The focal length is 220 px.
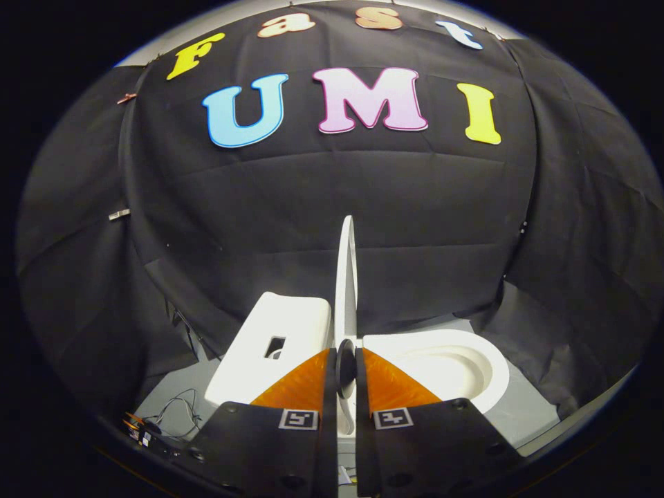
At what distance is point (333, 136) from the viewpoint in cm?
67.5

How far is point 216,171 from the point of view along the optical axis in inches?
29.70

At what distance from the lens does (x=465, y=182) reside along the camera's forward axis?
2.319ft

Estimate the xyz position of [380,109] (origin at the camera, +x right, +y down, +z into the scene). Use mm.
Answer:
(153, -548, 602)

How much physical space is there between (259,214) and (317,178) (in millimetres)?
284

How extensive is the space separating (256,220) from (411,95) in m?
0.811

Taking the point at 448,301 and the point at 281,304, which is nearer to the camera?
the point at 281,304

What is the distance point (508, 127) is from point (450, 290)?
3.084 ft

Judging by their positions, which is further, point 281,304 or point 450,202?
point 450,202

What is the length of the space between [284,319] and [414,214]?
62.4cm

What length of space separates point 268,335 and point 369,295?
0.646 metres

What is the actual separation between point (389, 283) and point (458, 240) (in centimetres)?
38.1

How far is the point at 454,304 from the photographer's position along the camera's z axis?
3.439ft

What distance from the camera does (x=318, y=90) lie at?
0.582m

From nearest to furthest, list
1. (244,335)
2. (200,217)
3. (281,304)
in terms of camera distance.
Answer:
(244,335), (281,304), (200,217)

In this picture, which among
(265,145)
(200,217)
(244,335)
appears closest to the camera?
(244,335)

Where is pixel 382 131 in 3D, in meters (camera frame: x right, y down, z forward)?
(0.164, -0.463, 0.649)

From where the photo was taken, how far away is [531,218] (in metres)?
0.695

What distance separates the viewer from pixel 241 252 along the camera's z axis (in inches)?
37.47

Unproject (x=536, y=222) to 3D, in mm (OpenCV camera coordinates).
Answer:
(908, -144, 666)

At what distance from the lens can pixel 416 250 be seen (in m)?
0.878

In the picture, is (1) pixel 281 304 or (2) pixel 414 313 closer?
(1) pixel 281 304

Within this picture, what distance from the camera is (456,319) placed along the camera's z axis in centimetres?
122.2
